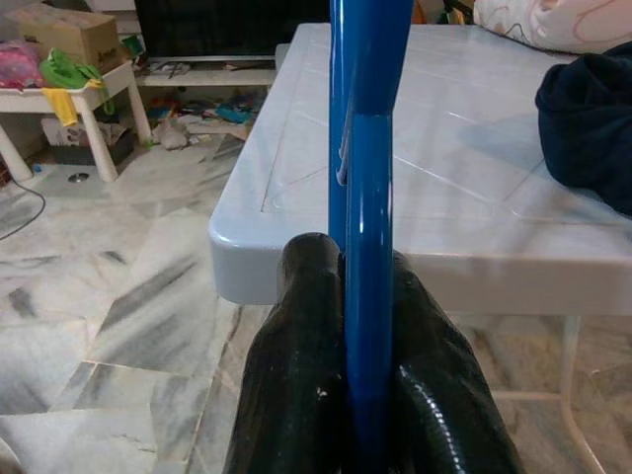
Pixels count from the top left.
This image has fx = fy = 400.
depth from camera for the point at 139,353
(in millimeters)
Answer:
999 mm
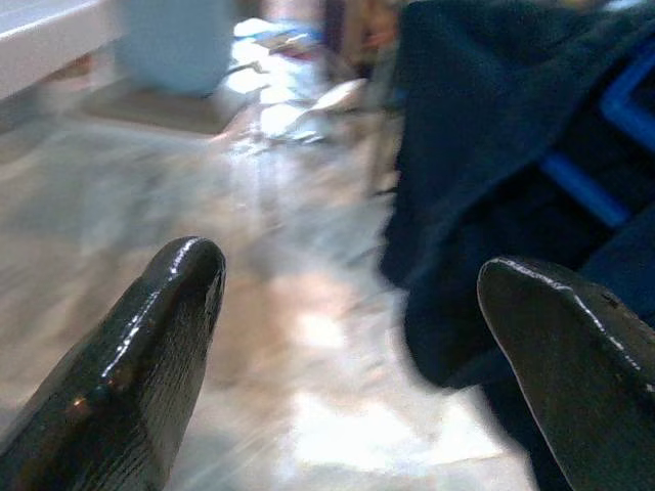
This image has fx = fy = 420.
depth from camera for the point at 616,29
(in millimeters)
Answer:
203 mm
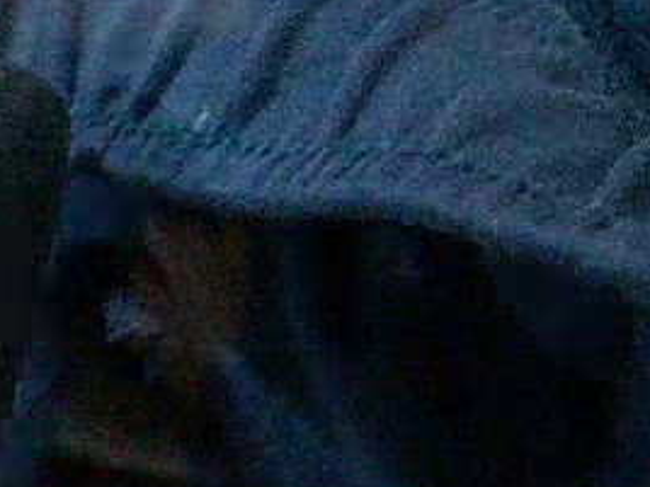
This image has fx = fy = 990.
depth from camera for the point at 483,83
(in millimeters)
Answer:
95 mm
